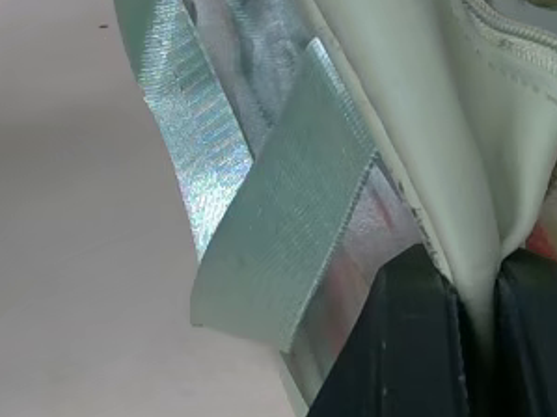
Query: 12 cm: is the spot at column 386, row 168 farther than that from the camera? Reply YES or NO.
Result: NO.
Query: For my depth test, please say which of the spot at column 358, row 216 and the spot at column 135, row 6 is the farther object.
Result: The spot at column 135, row 6.
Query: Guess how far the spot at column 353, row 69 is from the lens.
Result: About 10.0 cm.
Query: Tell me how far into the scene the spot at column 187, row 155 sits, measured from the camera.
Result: About 18.4 cm.
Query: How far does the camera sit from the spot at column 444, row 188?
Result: About 8.5 cm.
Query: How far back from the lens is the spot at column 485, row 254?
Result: About 8.1 cm.
